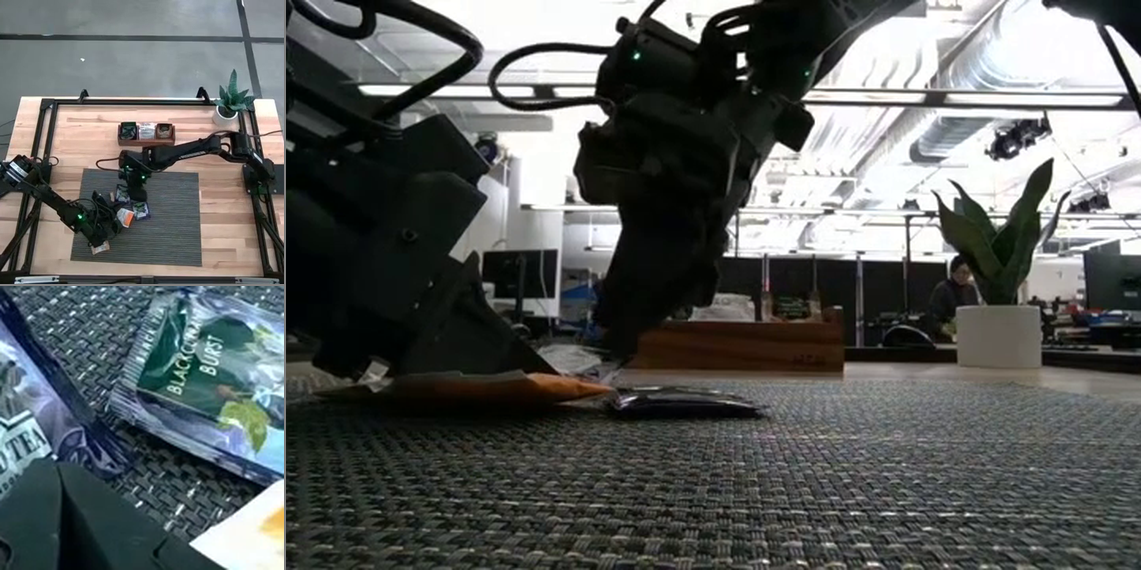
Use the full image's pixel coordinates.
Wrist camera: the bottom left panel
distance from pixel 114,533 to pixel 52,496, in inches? ~0.5 in
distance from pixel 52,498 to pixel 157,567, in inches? ~1.0 in
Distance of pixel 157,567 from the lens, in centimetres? ~6.8 cm
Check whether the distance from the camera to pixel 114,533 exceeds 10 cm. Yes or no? No
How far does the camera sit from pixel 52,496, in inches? ~3.4 in
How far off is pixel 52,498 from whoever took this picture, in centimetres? ~8.7 cm
